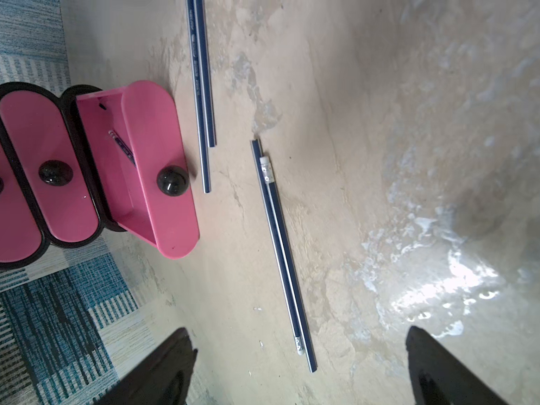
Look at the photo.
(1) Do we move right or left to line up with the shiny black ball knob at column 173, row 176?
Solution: left
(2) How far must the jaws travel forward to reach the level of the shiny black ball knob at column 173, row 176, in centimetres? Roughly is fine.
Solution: roughly 17 centimetres
